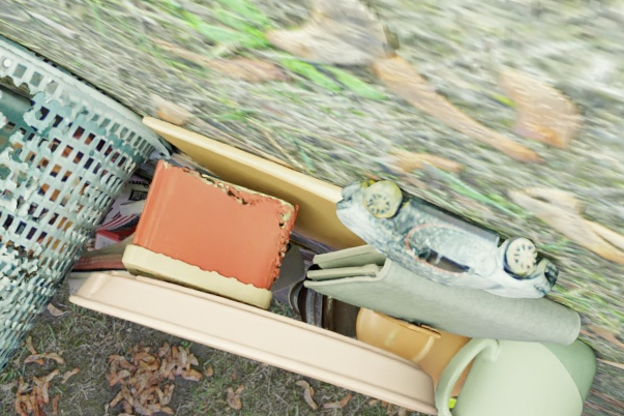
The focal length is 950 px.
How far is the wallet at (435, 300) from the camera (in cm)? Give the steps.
Opposite edges: (313, 261), (576, 340)
Physical size ≈ 16.0 cm
Size in pixels = sqrt((576 - 313)^2 + (340 - 261)^2) = 275 px
Depth = focal length * physical size / size in pixels = 950 * 16.0 / 275 = 55.3 cm
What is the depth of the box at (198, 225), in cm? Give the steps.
Opposite edges: (139, 216), (281, 264)
Physical size ≈ 9.3 cm
Size in pixels = sqrt((281 - 139)^2 + (264 - 216)^2) = 150 px
Depth = focal length * physical size / size in pixels = 950 * 9.3 / 150 = 58.9 cm
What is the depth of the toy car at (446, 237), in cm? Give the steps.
Opposite edges: (337, 201), (550, 290)
Physical size ≈ 10.5 cm
Size in pixels = sqrt((550 - 337)^2 + (290 - 201)^2) = 231 px
Depth = focal length * physical size / size in pixels = 950 * 10.5 / 231 = 43.2 cm
